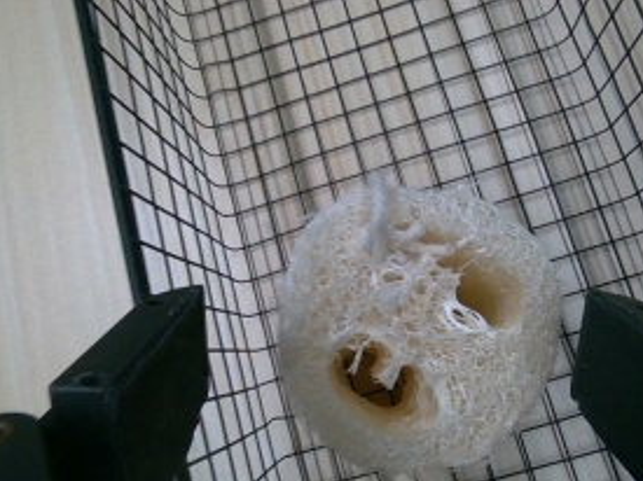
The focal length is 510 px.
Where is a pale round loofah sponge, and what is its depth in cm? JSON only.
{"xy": [419, 290], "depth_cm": 10.4}
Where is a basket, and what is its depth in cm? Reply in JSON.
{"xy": [597, 108], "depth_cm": 18.7}
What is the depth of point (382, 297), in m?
0.10
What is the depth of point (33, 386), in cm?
20.0
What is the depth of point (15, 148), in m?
0.22
